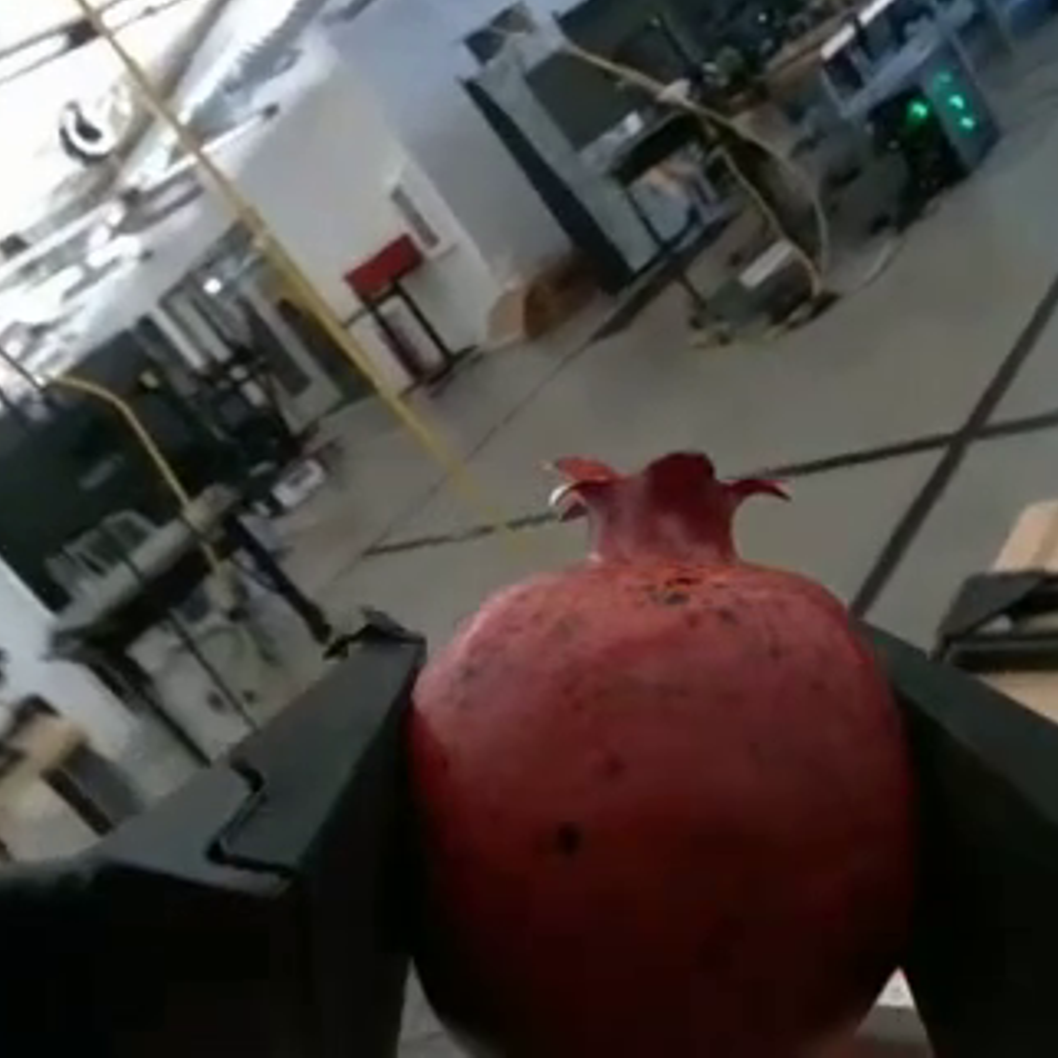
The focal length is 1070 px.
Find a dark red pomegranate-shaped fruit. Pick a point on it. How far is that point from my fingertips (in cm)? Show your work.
Where the fingertips would meet: at (639, 662), depth ≈ 11.0 cm
Dark red pomegranate-shaped fruit: at (658, 773), depth ≈ 7.8 cm
Ahead = object depth - fingertip depth = 7.8 - 11.0 = -3.2 cm
Right of the fingertips ≈ -0.1 cm
Down from the fingertips ≈ 0.3 cm
Straight-line distance = √(ahead² + right² + down²) = √((-3.2)² + (-0.1)² + 0.3²) = 3.2 cm
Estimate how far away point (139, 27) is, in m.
5.215
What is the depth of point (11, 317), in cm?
503.1
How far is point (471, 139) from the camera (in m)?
5.810
